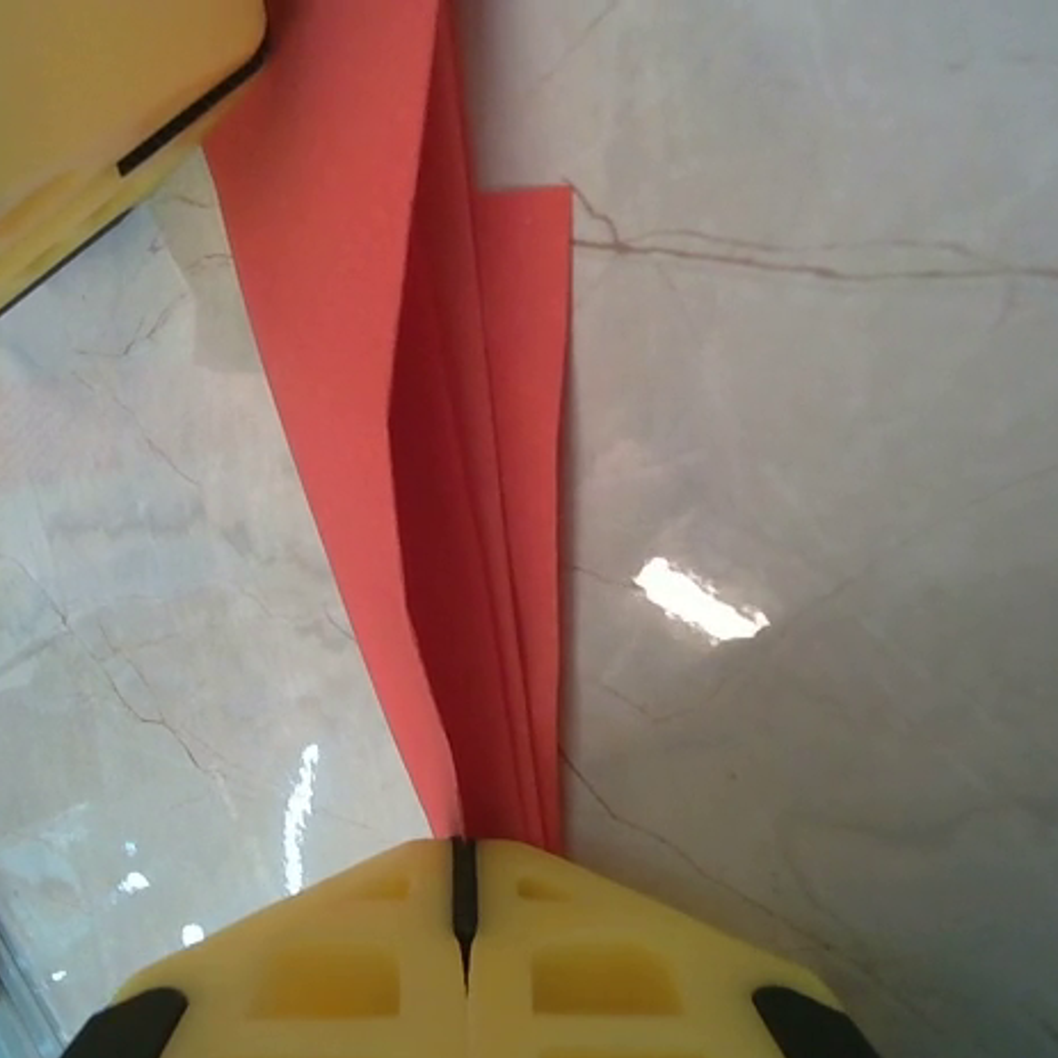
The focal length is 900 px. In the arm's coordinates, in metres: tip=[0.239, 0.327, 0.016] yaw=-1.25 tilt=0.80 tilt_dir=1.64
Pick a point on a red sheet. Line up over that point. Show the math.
Red sheet: at (405, 295)
Spot straight below the gripper: (516, 858)
Gap right in the picture ≈ -0.011 m
Gap up in the picture ≈ 0.059 m
Picture right, in the arm's axes = (cos(yaw), sin(yaw)) = (cos(-1.25), sin(-1.25)) = (0.315, -0.949)
Picture up, in the arm's axes = (-sin(yaw), cos(yaw)) = (0.949, 0.315)
Move = gap right · picture right + gap up · picture up = -0.011 · (0.315, -0.949) + 0.059 · (0.949, 0.315) = (0.053, 0.029) m
New position = tip + move = (0.239, 0.327) + (0.053, 0.029) = (0.292, 0.356) m
Length of the move = √(0.053² + 0.029²) = 0.060 m
Lined up already (within 0.02 m)? 0.060 ≥ 0.02, so no
